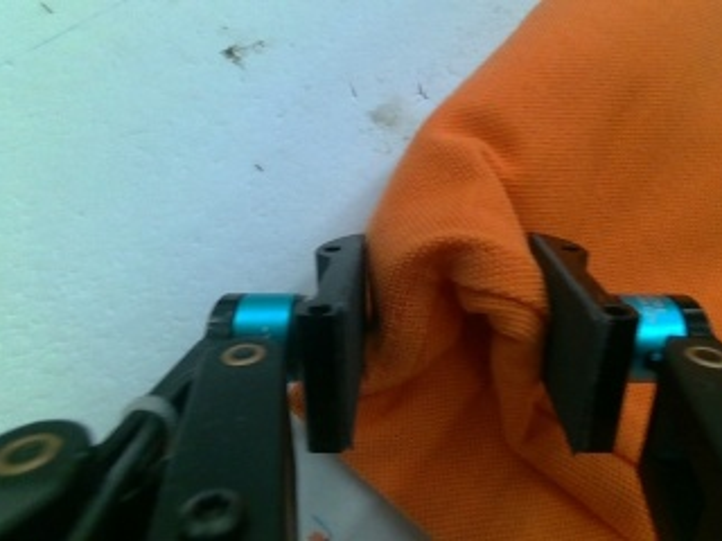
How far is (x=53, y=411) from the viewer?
0.345ft

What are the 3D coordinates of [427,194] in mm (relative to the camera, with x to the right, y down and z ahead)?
(13, -14, 93)

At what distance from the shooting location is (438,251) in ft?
0.277

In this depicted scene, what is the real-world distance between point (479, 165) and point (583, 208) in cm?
3.2

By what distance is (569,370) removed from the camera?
0.248 ft

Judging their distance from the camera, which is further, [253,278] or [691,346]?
[253,278]

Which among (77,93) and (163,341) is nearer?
(163,341)

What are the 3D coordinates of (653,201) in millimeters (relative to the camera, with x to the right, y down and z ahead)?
(72, -17, 114)

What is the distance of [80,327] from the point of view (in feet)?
0.371

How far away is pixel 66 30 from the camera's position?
0.502 feet

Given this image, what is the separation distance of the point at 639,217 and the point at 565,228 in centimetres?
2.2

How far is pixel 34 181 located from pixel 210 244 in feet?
0.157

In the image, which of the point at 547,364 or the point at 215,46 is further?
the point at 215,46

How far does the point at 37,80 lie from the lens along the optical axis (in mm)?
144

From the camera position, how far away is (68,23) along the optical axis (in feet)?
0.506

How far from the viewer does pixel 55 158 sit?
0.435 feet

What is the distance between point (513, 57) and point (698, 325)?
0.069 meters

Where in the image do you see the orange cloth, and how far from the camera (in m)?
[648,170], 0.116 m
